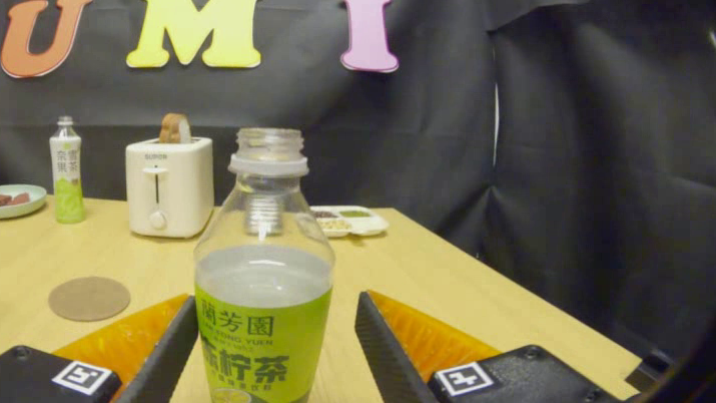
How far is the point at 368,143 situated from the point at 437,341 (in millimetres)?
725

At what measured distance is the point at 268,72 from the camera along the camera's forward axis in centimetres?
68.3

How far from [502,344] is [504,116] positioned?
31.36 inches

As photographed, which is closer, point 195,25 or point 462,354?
point 462,354

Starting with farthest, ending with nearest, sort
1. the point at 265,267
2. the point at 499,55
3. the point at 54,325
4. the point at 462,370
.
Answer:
the point at 499,55, the point at 54,325, the point at 265,267, the point at 462,370

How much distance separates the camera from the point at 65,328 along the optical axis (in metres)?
0.171

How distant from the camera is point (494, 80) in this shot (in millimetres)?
858

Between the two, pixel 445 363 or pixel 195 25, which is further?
pixel 195 25

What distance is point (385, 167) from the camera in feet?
2.715

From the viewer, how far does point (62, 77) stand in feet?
1.530

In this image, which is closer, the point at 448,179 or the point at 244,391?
the point at 244,391

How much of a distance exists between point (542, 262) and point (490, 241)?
0.214m

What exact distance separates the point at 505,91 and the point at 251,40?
73.2cm

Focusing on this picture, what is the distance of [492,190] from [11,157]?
1356 millimetres

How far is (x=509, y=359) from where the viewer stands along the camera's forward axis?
84 millimetres

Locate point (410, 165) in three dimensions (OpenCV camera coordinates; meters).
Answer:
(0.140, -0.104, 0.847)

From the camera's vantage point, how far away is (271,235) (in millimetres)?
121

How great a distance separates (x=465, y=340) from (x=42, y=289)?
0.382 meters

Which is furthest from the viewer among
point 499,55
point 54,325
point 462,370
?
point 499,55

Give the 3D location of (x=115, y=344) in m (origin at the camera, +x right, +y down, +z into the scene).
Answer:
(-0.081, 0.064, 0.080)

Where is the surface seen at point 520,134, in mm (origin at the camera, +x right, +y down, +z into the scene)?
(476, -197, 820)

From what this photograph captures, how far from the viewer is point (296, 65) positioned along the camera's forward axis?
0.700 meters

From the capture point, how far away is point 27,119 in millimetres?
440
